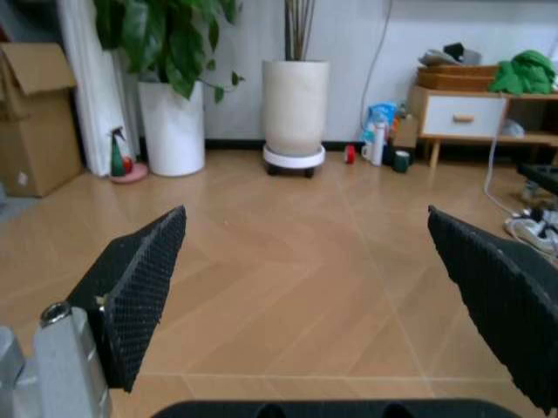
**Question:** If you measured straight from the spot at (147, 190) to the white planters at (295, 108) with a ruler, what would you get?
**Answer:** roughly 0.90 metres

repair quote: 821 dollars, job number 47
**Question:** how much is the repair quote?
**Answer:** 821 dollars

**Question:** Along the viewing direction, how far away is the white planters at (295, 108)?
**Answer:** 1.59 metres.

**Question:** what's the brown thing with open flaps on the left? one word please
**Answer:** box

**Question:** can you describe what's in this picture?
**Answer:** an open gripper with dark textured fingers points across a wood-look floor in a room. along the far wall there are tall pale pots, one with a leafy plant, and a low wooden cabinet with things piled on top. a cardboard box sits on the left and a few small items are on the floor near the wall.

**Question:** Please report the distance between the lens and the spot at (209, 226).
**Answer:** It's 1.28 metres away.

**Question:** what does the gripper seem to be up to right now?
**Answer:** nothing yet, it's open and empty

